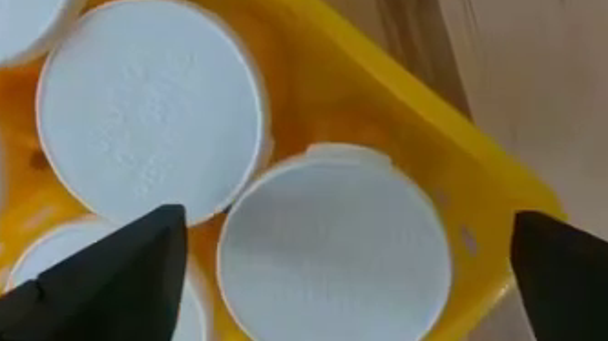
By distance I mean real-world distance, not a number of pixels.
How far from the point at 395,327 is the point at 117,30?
0.073 m

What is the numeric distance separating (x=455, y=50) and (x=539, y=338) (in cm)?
8.7

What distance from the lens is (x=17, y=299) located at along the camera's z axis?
70 millimetres

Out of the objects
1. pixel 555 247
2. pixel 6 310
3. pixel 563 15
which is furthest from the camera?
pixel 563 15

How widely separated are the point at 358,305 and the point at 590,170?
0.308 feet

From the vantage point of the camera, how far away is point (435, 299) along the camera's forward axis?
10.7 cm

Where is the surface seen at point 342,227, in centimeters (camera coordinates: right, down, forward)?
(0.7, 1.0, 10.7)

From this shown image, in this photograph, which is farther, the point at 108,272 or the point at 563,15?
the point at 563,15

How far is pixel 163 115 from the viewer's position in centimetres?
10.5

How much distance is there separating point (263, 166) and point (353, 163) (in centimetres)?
1.6

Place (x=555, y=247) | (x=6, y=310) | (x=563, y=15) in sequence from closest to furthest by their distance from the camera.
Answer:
(x=6, y=310), (x=555, y=247), (x=563, y=15)

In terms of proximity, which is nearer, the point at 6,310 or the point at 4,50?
the point at 6,310

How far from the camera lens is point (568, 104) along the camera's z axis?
0.530 ft

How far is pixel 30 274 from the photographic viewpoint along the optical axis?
0.119m

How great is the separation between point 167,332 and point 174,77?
43mm

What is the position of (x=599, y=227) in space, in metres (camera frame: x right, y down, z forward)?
(0.085, 0.016, 0.170)

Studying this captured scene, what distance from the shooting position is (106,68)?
0.105m

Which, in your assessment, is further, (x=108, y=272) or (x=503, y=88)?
(x=503, y=88)

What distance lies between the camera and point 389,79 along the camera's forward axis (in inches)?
4.36

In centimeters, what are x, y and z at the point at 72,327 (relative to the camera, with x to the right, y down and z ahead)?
(-2.5, 1.7, 6.5)

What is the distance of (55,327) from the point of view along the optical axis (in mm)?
64

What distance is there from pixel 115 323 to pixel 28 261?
0.173 feet

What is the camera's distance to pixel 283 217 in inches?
4.22
